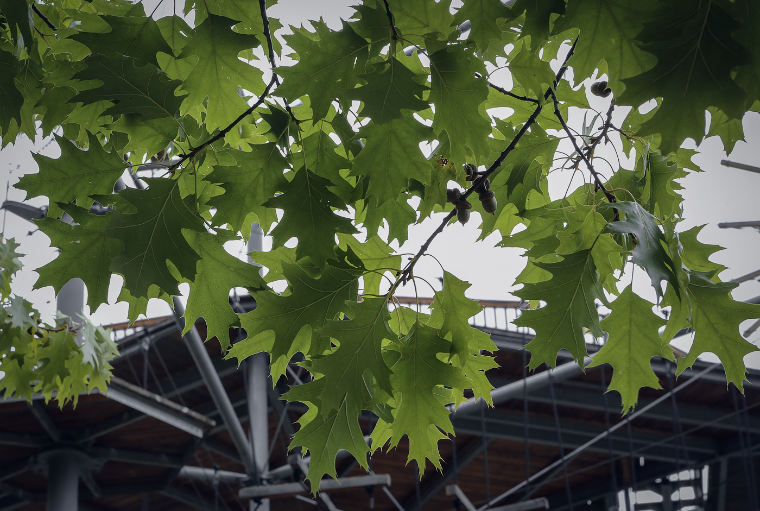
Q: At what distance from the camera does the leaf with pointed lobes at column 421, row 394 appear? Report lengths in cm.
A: The leaf with pointed lobes at column 421, row 394 sits about 91.2 cm away.
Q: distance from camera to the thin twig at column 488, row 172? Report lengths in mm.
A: Roughly 887 mm.
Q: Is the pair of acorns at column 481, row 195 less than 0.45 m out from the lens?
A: No
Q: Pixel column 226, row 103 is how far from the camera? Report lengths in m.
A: Somewhere near 0.926 m.
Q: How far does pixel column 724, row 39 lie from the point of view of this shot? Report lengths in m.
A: I'd estimate 0.681 m.
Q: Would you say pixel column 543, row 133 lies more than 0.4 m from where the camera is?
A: Yes
